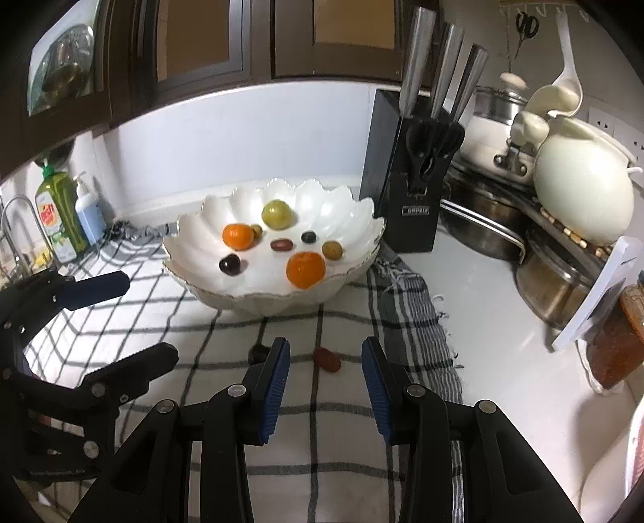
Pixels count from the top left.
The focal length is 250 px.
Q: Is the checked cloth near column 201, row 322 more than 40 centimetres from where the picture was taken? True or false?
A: false
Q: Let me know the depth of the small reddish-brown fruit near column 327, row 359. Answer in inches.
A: I'd estimate 8.4 inches.
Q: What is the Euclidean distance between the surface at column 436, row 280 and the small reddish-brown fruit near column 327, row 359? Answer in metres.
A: I'd say 0.189 metres.
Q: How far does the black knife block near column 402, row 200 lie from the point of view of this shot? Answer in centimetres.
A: It's about 31.1 centimetres away.
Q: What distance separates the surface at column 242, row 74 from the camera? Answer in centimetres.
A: Depth: 39.5 centimetres.
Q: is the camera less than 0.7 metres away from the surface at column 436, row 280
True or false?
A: true
